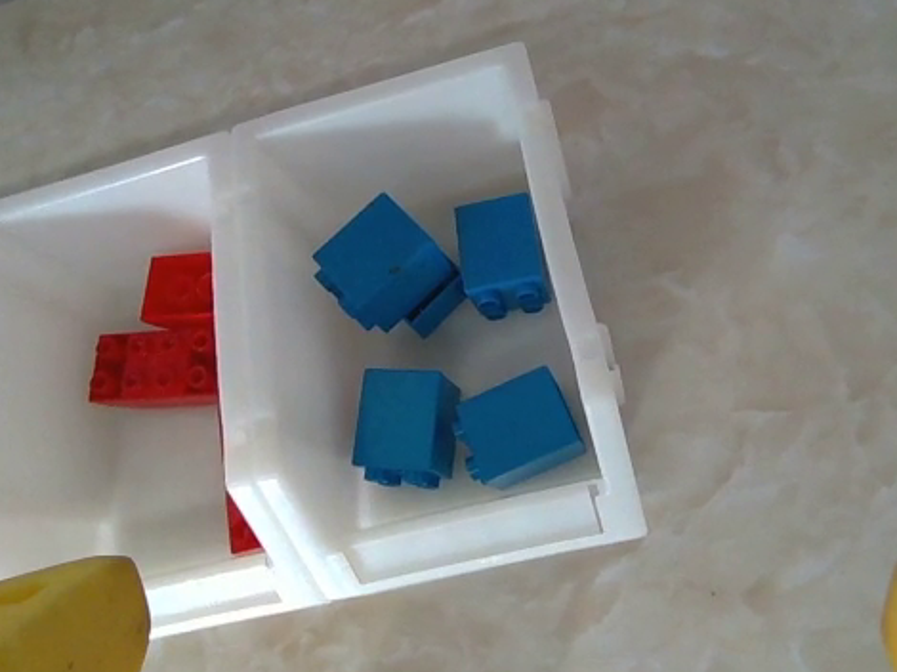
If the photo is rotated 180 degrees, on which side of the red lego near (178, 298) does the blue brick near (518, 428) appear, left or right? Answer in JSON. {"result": "left"}
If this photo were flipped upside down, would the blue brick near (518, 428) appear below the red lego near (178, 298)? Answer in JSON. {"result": "no"}
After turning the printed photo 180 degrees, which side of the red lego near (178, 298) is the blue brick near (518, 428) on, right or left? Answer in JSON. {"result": "left"}
